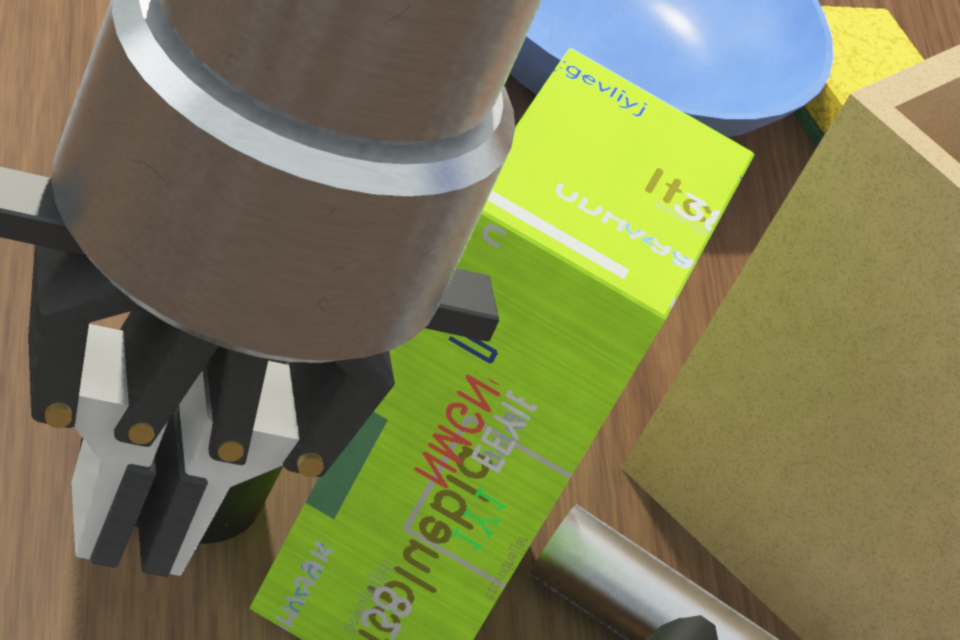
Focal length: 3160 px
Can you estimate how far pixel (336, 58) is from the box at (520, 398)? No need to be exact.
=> 39 cm
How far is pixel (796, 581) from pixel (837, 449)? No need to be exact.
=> 5 cm
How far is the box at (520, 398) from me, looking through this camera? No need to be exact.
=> 88 cm
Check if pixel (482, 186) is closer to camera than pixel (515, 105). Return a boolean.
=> true
